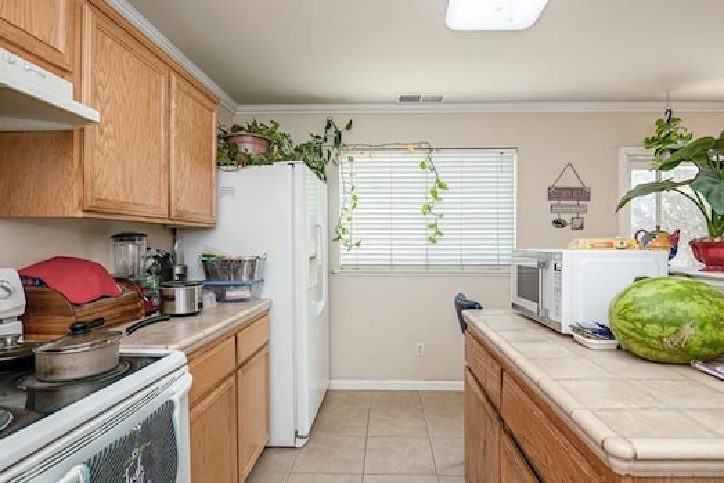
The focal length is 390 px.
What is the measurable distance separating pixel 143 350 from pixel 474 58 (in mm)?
2409

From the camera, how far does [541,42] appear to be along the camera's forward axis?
2297 millimetres

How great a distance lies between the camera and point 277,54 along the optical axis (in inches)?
97.8

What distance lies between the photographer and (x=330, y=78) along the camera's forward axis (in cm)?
283

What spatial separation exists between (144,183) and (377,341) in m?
2.30

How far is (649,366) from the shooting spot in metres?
1.06

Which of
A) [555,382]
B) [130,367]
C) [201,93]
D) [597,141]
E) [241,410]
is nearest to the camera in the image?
[555,382]

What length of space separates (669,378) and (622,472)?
1.45 feet

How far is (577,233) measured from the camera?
3345mm

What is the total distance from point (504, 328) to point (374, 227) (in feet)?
6.62

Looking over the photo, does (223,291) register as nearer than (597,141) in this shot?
Yes

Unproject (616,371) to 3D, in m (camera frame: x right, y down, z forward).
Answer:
(0.67, 0.34, 1.01)

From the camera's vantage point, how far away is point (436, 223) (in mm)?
3431

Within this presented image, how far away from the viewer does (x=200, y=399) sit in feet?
5.16

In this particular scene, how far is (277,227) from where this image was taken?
2487 millimetres

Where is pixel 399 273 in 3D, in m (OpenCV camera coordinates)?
(0.33, 0.28, 3.45)

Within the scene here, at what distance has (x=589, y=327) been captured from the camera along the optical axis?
1.33 metres

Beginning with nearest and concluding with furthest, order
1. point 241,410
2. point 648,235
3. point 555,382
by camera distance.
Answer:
point 555,382
point 648,235
point 241,410

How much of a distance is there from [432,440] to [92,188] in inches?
93.0

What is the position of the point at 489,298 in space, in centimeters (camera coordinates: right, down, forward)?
(111, 50, 341)

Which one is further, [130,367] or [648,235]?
[648,235]

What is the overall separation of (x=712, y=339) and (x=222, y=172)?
2.47 metres

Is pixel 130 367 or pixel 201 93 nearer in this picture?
pixel 130 367
